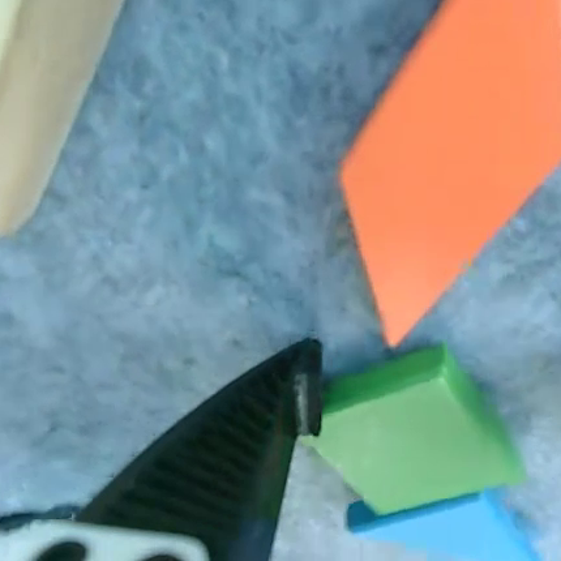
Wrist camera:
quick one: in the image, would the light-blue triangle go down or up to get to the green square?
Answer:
up
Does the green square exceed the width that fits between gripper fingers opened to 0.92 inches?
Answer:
yes
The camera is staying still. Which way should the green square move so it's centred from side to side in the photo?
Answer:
left
